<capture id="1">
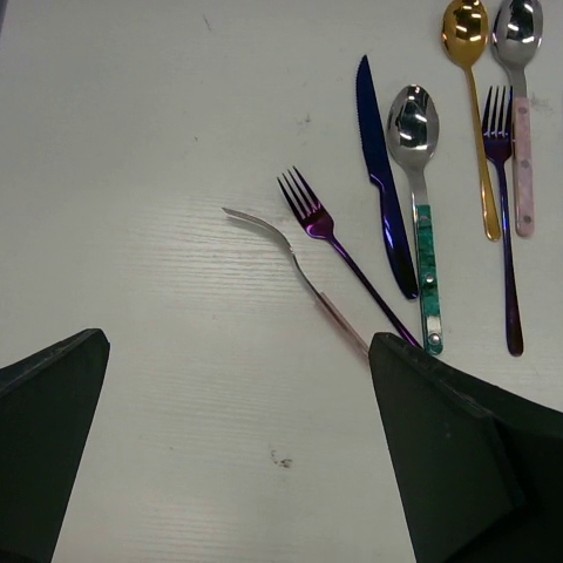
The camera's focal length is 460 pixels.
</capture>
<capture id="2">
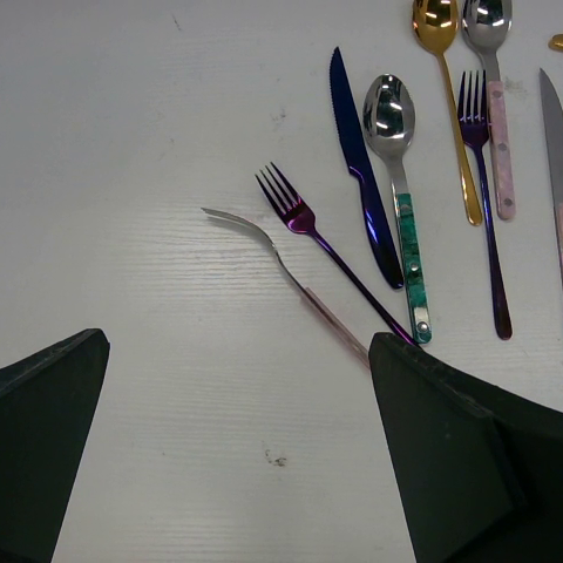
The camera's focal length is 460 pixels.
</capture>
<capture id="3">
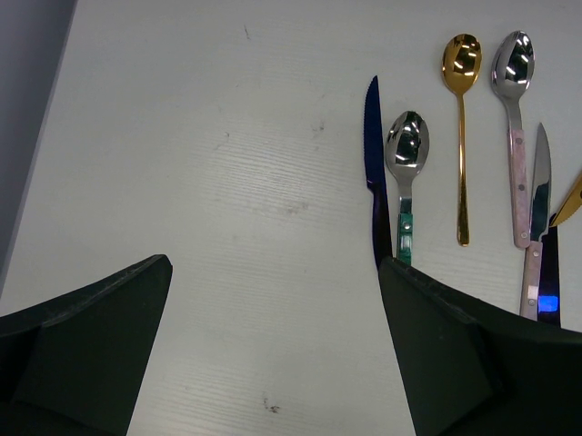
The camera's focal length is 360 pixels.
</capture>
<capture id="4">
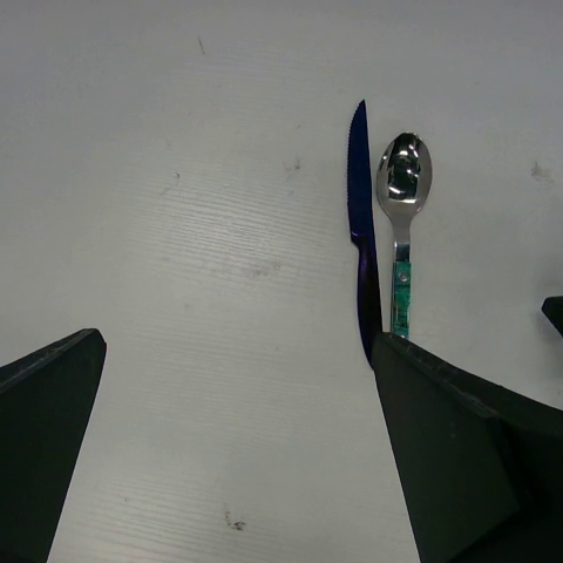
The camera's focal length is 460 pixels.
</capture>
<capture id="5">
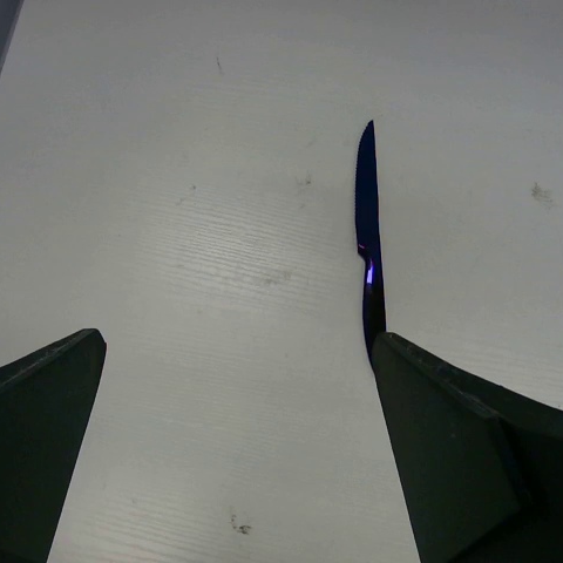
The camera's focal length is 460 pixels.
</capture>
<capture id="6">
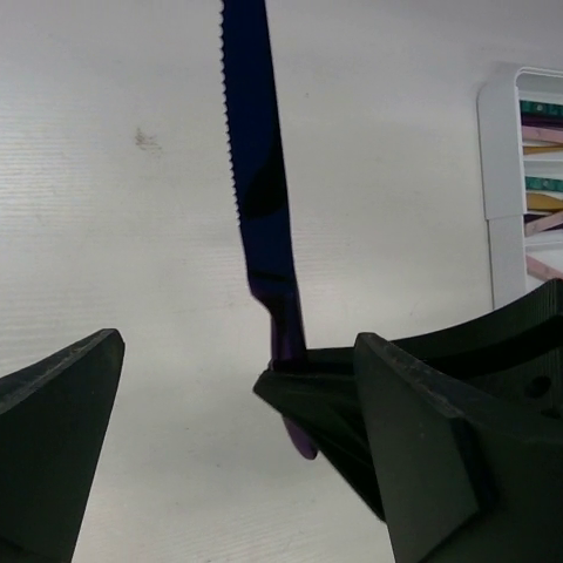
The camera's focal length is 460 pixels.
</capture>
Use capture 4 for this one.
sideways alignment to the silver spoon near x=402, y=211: 116mm right
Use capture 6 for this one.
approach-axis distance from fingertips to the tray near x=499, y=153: 288mm
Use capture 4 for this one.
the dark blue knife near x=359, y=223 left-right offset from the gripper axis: 85mm right
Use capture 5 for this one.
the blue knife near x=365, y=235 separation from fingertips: 246mm
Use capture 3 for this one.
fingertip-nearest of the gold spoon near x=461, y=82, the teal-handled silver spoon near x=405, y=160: The teal-handled silver spoon
